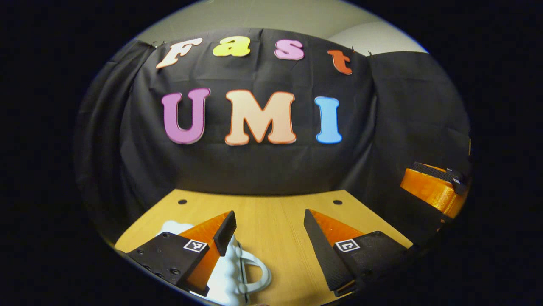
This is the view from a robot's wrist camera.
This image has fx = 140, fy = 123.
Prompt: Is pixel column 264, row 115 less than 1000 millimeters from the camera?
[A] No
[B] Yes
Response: B

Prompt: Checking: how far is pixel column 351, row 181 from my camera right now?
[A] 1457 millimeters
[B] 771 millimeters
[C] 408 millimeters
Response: B

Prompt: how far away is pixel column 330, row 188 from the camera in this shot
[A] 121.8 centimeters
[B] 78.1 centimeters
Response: B

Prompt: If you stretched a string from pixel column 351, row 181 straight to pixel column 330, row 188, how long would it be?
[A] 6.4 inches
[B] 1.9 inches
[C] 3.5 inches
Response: A

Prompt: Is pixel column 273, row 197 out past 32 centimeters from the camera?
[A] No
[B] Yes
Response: B

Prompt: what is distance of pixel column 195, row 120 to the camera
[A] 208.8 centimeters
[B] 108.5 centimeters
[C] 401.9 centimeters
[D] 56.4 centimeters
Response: D

